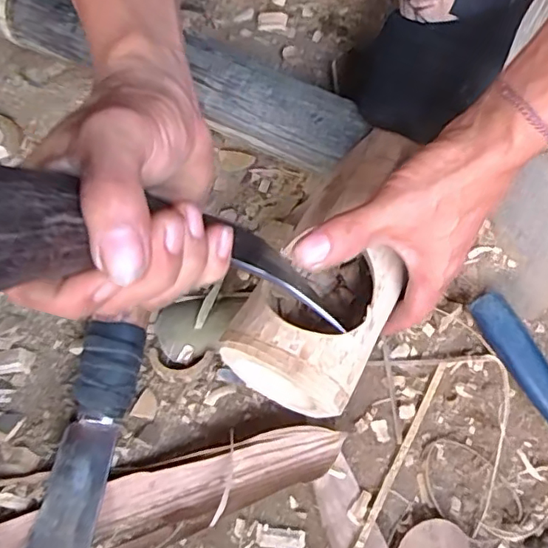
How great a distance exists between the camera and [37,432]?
398 millimetres

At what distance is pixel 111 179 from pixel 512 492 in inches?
12.52

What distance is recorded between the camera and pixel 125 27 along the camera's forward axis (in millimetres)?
263

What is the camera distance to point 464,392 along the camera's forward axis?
39.2cm

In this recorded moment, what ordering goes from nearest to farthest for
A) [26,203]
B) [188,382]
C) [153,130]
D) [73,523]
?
[26,203]
[153,130]
[73,523]
[188,382]

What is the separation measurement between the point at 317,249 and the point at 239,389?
15.1 centimetres

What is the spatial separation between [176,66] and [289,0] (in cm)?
34.0

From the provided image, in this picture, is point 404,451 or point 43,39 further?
point 43,39

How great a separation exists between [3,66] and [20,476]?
1.218 ft

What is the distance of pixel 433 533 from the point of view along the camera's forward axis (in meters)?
0.345

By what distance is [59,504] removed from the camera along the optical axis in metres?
0.367

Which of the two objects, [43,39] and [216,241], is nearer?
[216,241]

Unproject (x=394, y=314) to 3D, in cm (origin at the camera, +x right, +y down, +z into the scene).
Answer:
(7.9, 2.7, 36.8)

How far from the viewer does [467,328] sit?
408 millimetres

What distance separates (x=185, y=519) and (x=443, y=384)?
19.3cm

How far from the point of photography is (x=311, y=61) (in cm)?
52.8

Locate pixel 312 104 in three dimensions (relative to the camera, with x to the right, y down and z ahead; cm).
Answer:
(2.9, -12.1, 41.2)

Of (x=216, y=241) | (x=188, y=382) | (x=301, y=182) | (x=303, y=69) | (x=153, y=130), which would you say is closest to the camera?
(x=153, y=130)

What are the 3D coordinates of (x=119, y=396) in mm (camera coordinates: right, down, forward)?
(-96, 77, 374)

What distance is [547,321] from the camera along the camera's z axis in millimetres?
403

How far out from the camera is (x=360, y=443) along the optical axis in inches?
14.86

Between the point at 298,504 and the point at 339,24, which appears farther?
the point at 339,24

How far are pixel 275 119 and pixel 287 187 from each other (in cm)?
7.3
